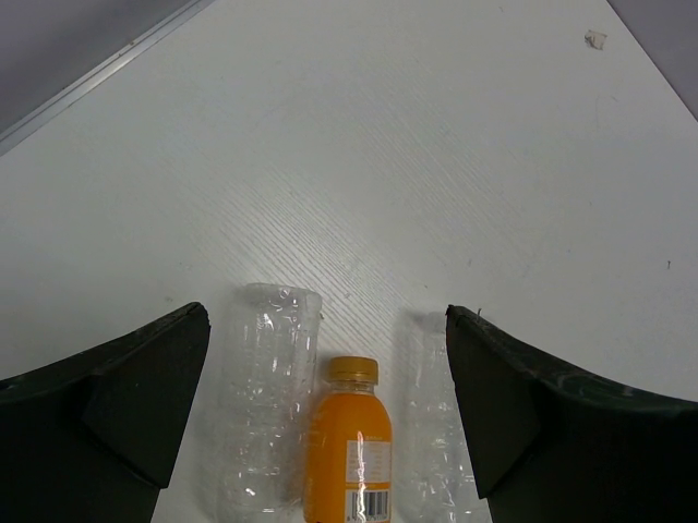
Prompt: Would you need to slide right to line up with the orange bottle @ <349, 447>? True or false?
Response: True

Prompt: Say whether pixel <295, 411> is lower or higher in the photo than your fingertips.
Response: Lower

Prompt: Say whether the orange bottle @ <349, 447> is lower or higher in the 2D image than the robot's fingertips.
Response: Lower

